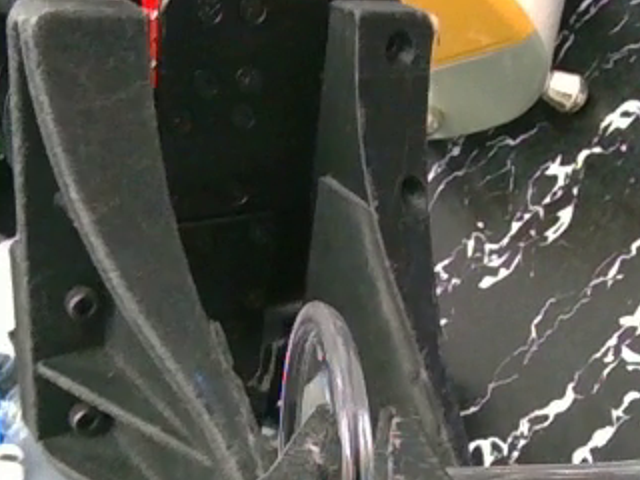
Distance from camera: which is greater, the spot at pixel (497, 313) or the spot at pixel (619, 425)? Tell me briefly. -> The spot at pixel (497, 313) is deeper.
Which is the closer of the two, the spot at pixel (447, 159) or the spot at pixel (161, 207)? Tell me briefly. -> The spot at pixel (161, 207) is nearer the lens.
quick q: the spot at pixel (575, 365) under 200 mm from the cam? Write 1 for yes and 0 for no. -> 0
Estimate the camera's range to the spot at pixel (485, 235). [millimeters] Tell me briefly. -> Close to 570 mm.
Depth reading at the spot at pixel (577, 121)? [millimeters] Tell me briefly. -> About 549 mm from the camera.
